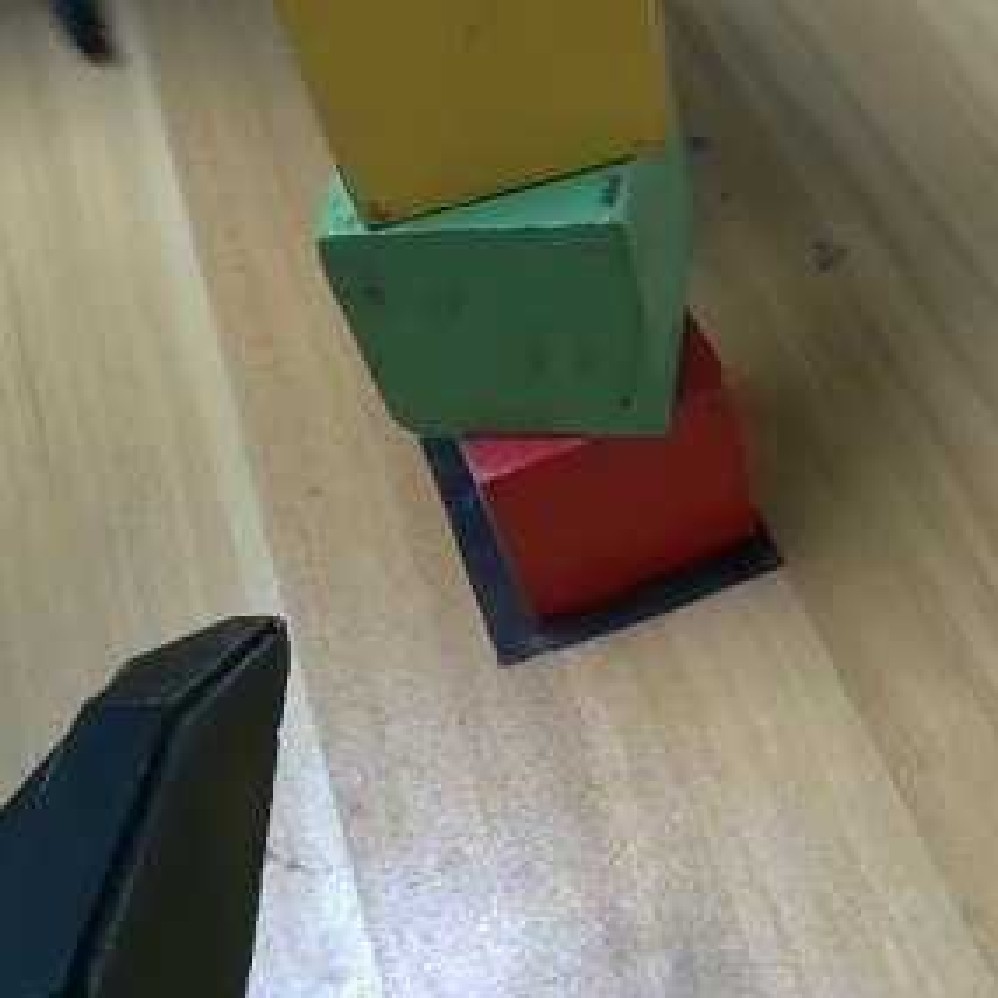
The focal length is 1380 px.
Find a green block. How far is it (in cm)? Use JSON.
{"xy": [520, 313], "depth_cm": 18.0}
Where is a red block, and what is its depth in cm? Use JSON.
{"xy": [597, 516], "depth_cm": 21.1}
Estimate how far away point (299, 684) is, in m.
0.226
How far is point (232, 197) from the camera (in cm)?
29.5
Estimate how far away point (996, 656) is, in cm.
20.6
